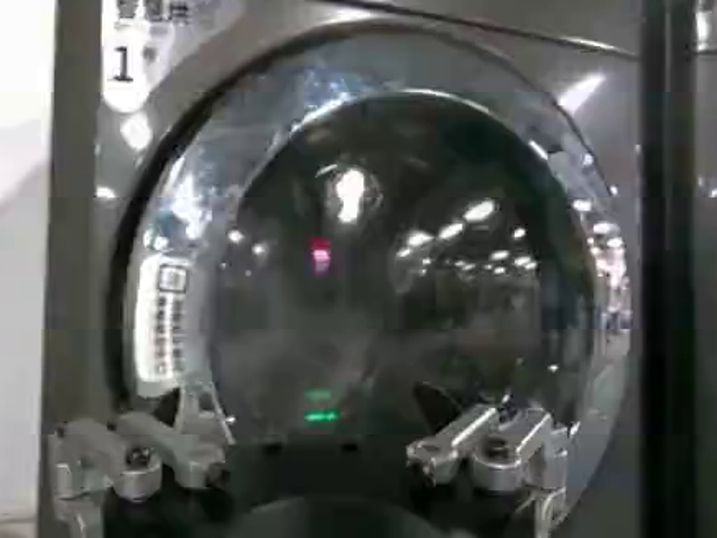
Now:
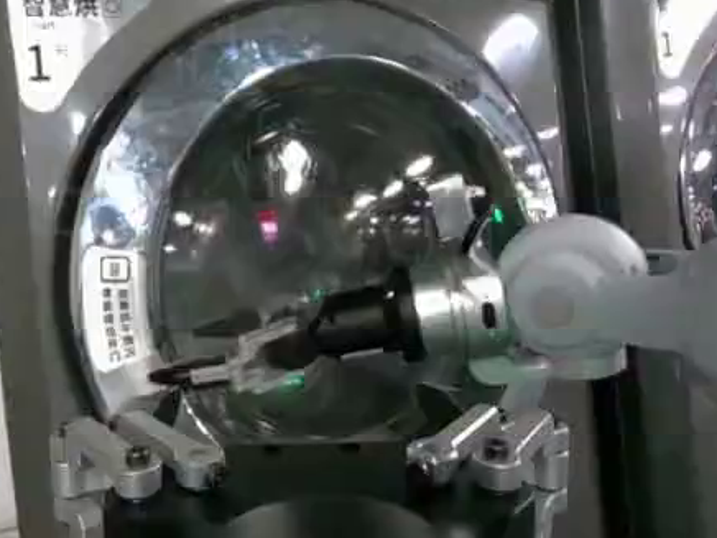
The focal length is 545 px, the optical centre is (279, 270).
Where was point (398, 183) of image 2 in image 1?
[458, 226]
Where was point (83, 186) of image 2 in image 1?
[151, 192]
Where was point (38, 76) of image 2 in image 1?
[122, 77]
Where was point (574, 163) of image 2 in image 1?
[647, 226]
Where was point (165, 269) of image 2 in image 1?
[220, 285]
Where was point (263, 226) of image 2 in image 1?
[317, 254]
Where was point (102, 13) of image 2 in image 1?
[193, 23]
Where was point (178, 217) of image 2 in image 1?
[233, 236]
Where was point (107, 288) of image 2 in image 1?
[162, 298]
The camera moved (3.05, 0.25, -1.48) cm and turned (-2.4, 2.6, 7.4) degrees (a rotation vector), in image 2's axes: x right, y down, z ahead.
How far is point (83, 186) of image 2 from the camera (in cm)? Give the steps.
In image 1: (151, 192)
Lens distortion: small
Corrected for the turn = (151, 192) rotated by (2.4, -2.6, -7.4) degrees = (113, 187)
Shift in x = 113 - 83 = 30 px
Pixels from centre = 113 - 279 = -166 px
Depth = (focal length * move right - pixels from centre * move ahead) / shift = (545 * 3.05 - (-166) * (-1.48)) / 30 = (1662.25 - 245.68) / 30 = 1416.57 / 30 = 47.2 cm
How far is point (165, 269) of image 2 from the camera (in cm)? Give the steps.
In image 1: (220, 285)
Lens distortion: small
Corrected for the turn = (220, 285) rotated by (2.4, -2.6, -7.4) degrees = (196, 271)
Shift in x = 196 - 165 = 31 px
Pixels from centre = 196 - 279 = -83 px
Depth = (focal length * move right - pixels from centre * move ahead) / shift = (545 * 3.05 - (-83) * (-1.48)) / 31 = (1662.25 - 122.84) / 31 = 1539.41 / 31 = 49.7 cm
